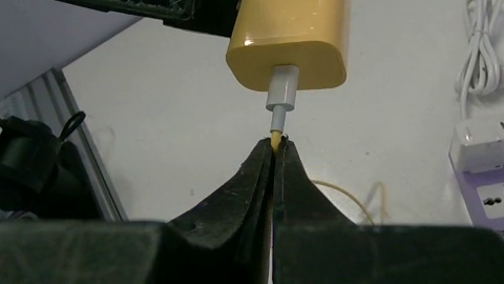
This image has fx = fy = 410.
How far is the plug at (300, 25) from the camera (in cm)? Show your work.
Physical size ≈ 4.1 cm
Endpoints: (234, 25), (349, 25)
Size in the image = 349 - 234 = 115 px
Distance = focal length × physical size / size in the image = 410 × 4.1 / 115 = 14.6 cm
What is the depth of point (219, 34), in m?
0.21
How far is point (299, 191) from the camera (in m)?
0.10
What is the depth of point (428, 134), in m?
0.49
